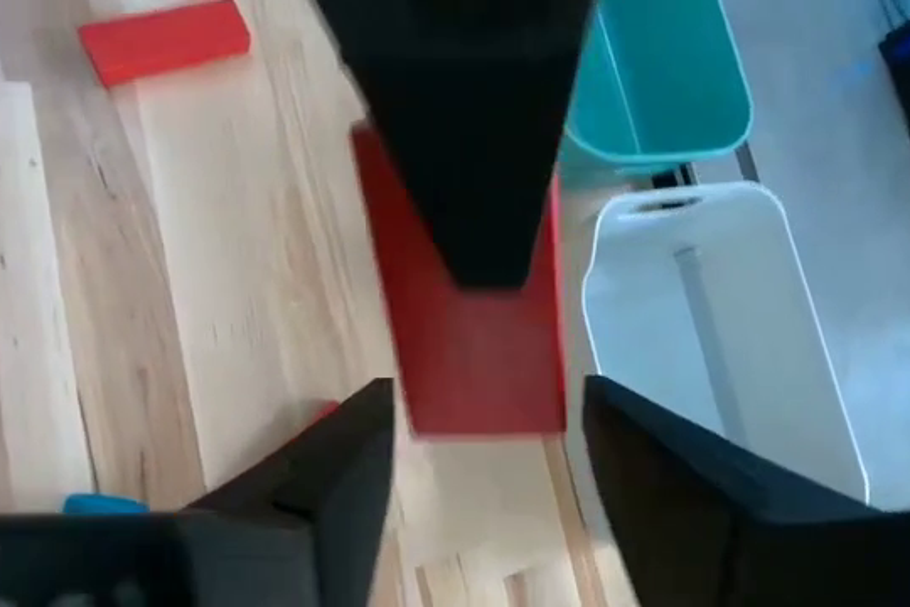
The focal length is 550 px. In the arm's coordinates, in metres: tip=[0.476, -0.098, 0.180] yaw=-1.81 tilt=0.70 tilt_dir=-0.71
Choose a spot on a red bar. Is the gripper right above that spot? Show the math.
Red bar: pixel (154, 42)
Going straight down, the gripper lands at: (496, 399)
Gap right in the image ≈ -0.103 m
Gap up in the image ≈ 0.184 m
Image right, in the arm's axes = (cos(yaw), sin(yaw)) = (cos(-1.81), sin(-1.81)) = (-0.237, -0.972)
Image up, in the arm's axes = (-sin(yaw), cos(yaw)) = (0.972, -0.237)
Move = gap right * image right + gap up * image up = -0.103 * (-0.237, -0.972) + 0.184 * (0.972, -0.237) = (0.203, 0.057) m
Goal = tip + move = (0.476, -0.098) + (0.203, 0.057) = (0.679, -0.041) m
Distance to move = sqrt(0.203^2 + 0.057^2) = 0.211 m
Lined up (within 0.02 m)? 0.211 >= 0.02, so no
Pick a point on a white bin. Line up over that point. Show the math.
White bin: pixel (705, 336)
Going straight down, the gripper lands at: (496, 399)
Gap right in the image ≈ 0.252 m
Gap up in the image ≈ 0.065 m
Image right, in the arm's axes = (cos(yaw), sin(yaw)) = (cos(-1.81), sin(-1.81)) = (-0.237, -0.972)
Image up, in the arm's axes = (-sin(yaw), cos(yaw)) = (0.972, -0.237)
Move = gap right * image right + gap up * image up = 0.252 * (-0.237, -0.972) + 0.065 * (0.972, -0.237) = (0.003, -0.260) m
Goal = tip + move = (0.476, -0.098) + (0.003, -0.260) = (0.479, -0.358) m
Distance to move = sqrt(0.003^2 + (-0.260)^2) = 0.260 m
Already lined up (within 0.02 m)? 0.260 >= 0.02, so no
